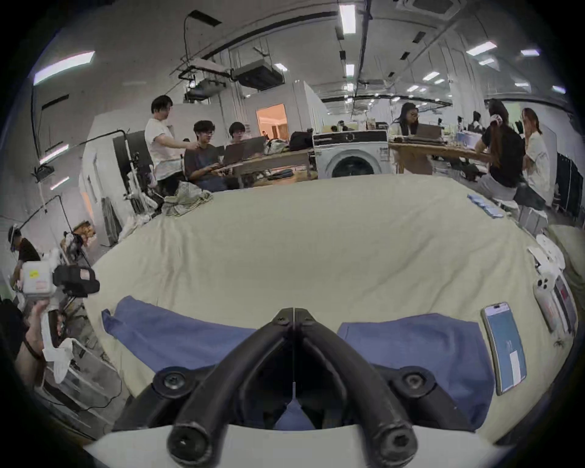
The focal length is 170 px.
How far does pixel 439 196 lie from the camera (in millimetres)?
504

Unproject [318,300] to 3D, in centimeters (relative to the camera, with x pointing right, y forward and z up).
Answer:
(4.2, 26.0, -10.4)

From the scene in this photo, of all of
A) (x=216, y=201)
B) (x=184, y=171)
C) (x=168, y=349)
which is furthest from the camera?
(x=184, y=171)

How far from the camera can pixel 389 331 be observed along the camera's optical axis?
171 mm

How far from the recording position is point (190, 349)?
7.13 inches

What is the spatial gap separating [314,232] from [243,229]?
0.756 ft

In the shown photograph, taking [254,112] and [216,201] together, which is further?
[254,112]

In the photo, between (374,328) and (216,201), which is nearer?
(374,328)

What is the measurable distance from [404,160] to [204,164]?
6.460 feet

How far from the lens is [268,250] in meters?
0.410

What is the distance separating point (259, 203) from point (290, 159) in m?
0.762

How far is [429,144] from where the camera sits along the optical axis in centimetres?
92.7

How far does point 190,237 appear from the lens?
55.8cm

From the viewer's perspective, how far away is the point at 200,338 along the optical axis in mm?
201

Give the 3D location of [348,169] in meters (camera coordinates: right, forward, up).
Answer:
(0.447, 1.287, 0.520)

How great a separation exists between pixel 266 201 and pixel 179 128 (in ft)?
17.276

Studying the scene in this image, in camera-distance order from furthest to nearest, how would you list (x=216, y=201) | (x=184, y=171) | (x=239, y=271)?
(x=184, y=171) > (x=216, y=201) > (x=239, y=271)

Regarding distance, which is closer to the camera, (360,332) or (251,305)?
(360,332)

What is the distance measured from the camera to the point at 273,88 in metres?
4.662

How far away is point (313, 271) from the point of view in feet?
1.045

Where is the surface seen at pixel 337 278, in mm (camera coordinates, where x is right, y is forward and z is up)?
(80, 293, -77)

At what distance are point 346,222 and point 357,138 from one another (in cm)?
99.3
